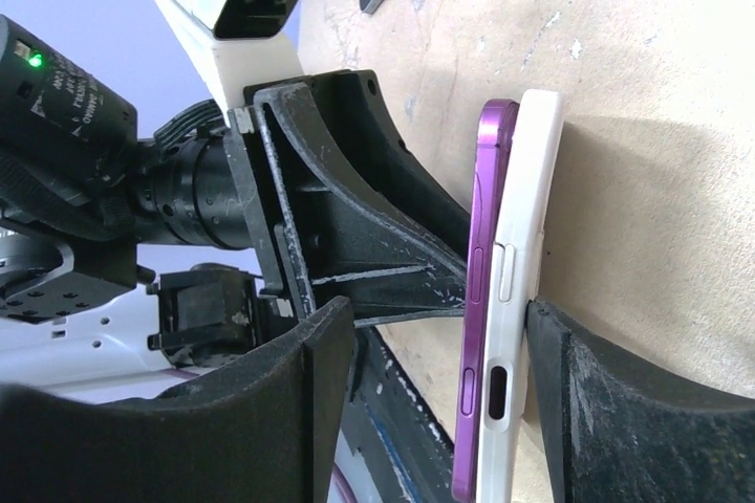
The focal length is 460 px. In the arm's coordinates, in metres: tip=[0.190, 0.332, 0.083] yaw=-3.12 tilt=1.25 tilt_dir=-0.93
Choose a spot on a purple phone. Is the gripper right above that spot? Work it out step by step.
Purple phone: at (499, 110)
Where the gripper would land: (594, 295)
Gap right in the picture ~ 0.012 m, ignoring height (the point only appears left of the landing spot because of the viewpoint)
Gap up in the picture ~ 0.064 m
Picture right, in the arm's axes = (cos(yaw), sin(yaw)) = (cos(-3.12), sin(-3.12)) = (-1.000, -0.022)
Picture up, in the arm's axes = (-sin(yaw), cos(yaw)) = (0.022, -1.000)
Move = gap right * picture right + gap up * picture up = 0.012 * (-1.000, -0.022) + 0.064 * (0.022, -1.000) = (-0.011, -0.064) m
New position = tip + move = (0.190, 0.332) + (-0.011, -0.064) = (0.179, 0.268) m
Length of the move = sqrt((-0.011)**2 + (-0.064)**2) = 0.065 m
Lined up (within 0.02 m)? 0.065 >= 0.02, so no
